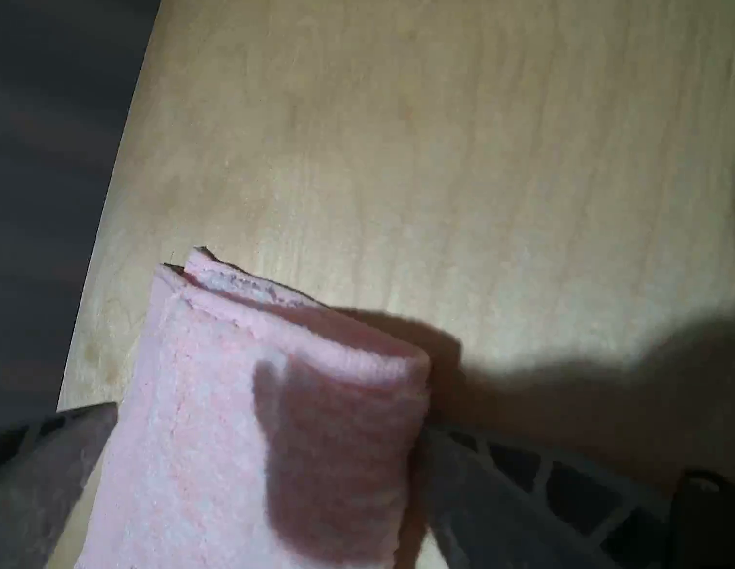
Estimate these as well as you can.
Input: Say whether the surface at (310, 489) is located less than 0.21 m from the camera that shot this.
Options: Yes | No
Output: Yes
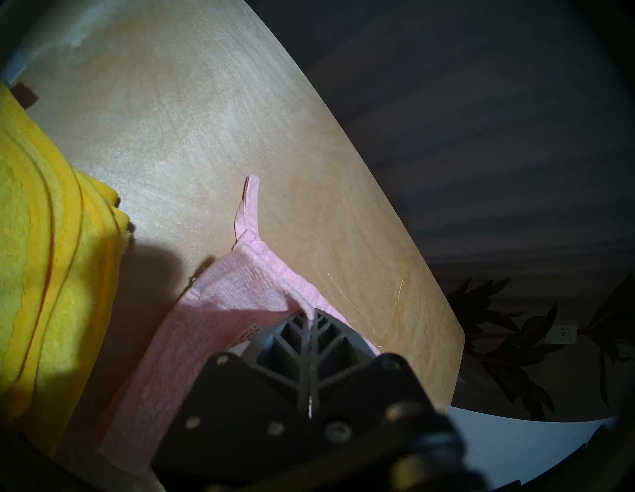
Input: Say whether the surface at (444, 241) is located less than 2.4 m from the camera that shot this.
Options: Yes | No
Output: Yes
